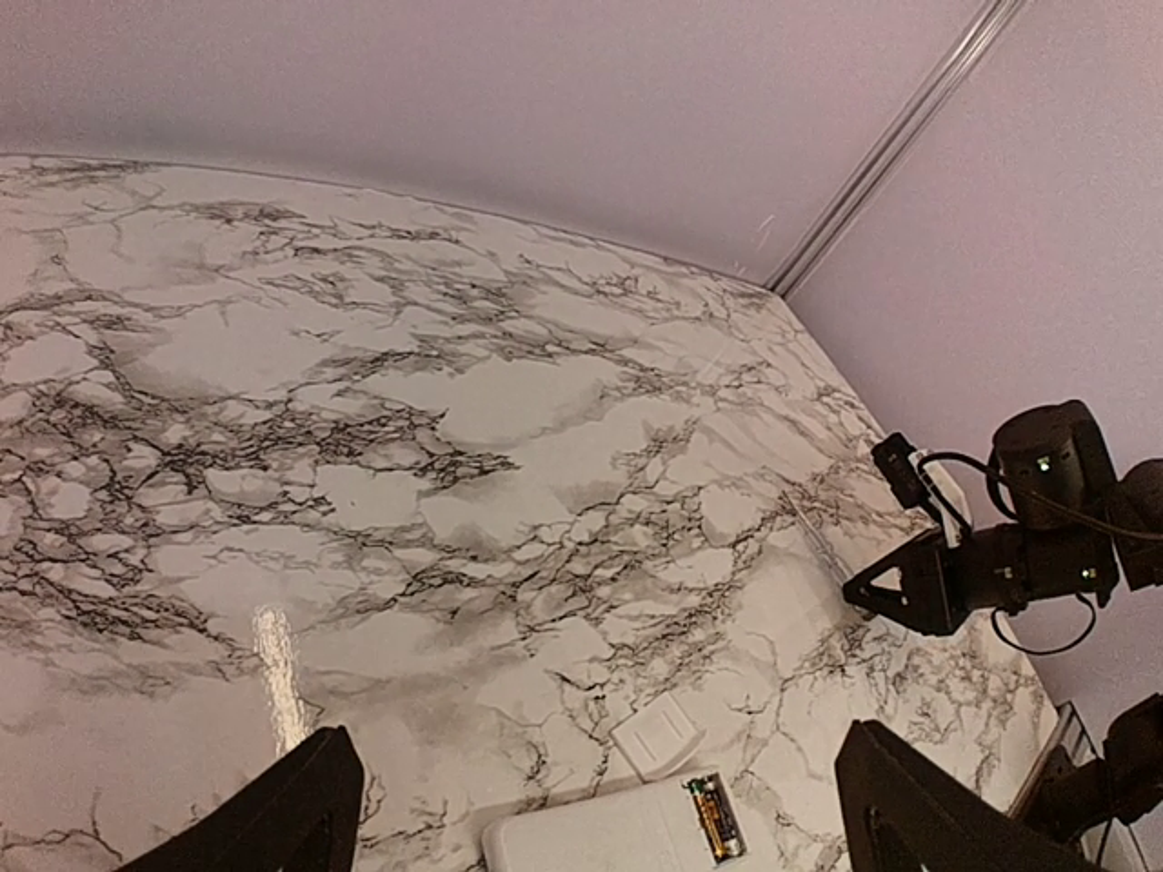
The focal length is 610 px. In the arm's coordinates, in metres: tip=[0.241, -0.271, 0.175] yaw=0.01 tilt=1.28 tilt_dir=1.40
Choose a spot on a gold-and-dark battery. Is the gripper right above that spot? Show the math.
Gold-and-dark battery: pixel (713, 816)
Where the gripper would land: (385, 860)
Error right in the picture ~ 0.150 m
Error up in the picture ~ 0.034 m
Picture right, in the arm's axes = (cos(yaw), sin(yaw)) = (cos(0.01), sin(0.01)) = (1.000, 0.010)
Picture up, in the arm's axes = (-sin(yaw), cos(yaw)) = (-0.010, 1.000)
Move = error right * picture right + error up * picture up = 0.150 * (1.000, 0.010) + 0.034 * (-0.010, 1.000) = (0.150, 0.036) m
Target = tip + move = (0.241, -0.271) + (0.150, 0.036) = (0.391, -0.235) m
Length of the move = sqrt(0.150**2 + 0.036**2) = 0.154 m
Lined up (within 0.02 m)? 0.154 >= 0.02, so no
